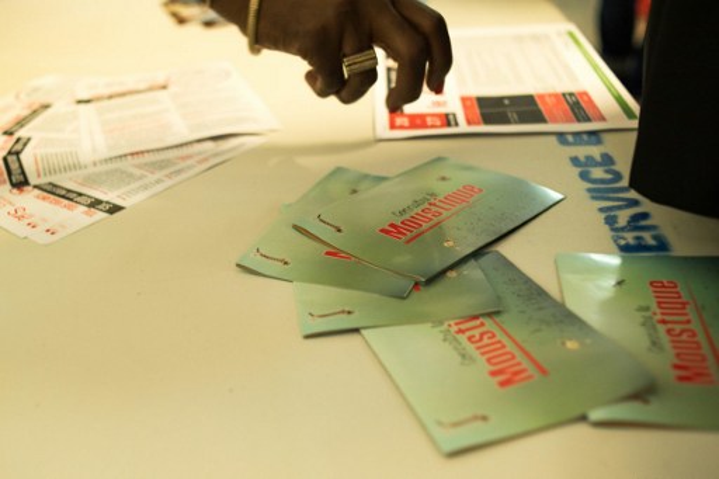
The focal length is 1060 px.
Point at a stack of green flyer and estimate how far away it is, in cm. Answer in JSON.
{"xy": [429, 250], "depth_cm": 66.1}
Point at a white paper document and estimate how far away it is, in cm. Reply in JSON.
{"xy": [513, 86], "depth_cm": 91.1}
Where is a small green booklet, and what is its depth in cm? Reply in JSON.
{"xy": [503, 365], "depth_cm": 57.4}
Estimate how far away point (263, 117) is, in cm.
88.6
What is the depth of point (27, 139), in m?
0.859
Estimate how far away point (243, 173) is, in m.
0.796
